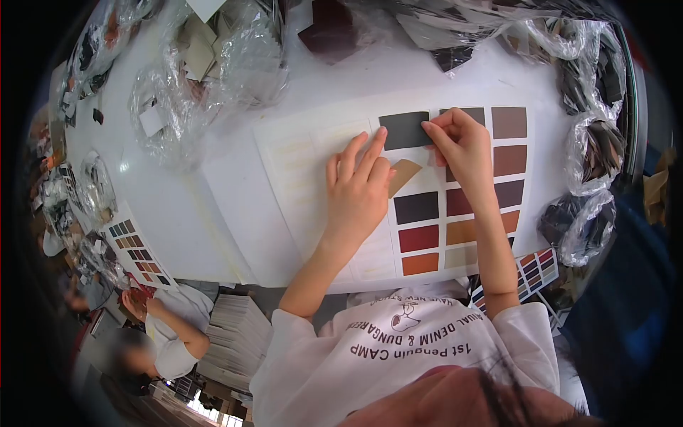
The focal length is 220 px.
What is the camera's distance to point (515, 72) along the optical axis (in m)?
0.199

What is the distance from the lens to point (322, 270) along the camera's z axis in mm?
308

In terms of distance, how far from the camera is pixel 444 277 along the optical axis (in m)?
0.393

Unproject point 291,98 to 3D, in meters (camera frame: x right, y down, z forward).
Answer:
(-0.080, -0.157, 0.259)

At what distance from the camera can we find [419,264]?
0.380 metres

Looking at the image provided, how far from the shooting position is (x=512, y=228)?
1.074 feet

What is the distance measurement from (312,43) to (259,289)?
1939 mm

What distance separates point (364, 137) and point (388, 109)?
0.051 metres

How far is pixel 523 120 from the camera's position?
22.8cm

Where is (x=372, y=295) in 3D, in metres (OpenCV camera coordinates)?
(0.048, 0.181, 0.459)

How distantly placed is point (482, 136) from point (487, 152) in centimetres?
2.0

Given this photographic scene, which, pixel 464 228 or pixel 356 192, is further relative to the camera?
pixel 464 228

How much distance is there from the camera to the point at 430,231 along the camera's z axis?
13.51 inches

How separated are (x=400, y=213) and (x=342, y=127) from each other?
15.6 centimetres

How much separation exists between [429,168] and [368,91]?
13.6 cm

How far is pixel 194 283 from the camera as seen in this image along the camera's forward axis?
72.6 centimetres

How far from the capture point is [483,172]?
215 millimetres

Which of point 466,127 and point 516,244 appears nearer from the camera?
point 466,127

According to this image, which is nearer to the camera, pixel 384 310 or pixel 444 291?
pixel 384 310

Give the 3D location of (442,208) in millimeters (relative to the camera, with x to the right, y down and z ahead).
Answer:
(144, -8, 320)

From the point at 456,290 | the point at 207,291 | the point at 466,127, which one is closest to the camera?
the point at 466,127

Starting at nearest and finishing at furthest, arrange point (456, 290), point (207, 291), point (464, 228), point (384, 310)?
point (384, 310) < point (464, 228) < point (456, 290) < point (207, 291)

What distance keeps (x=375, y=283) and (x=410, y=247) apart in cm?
11.0
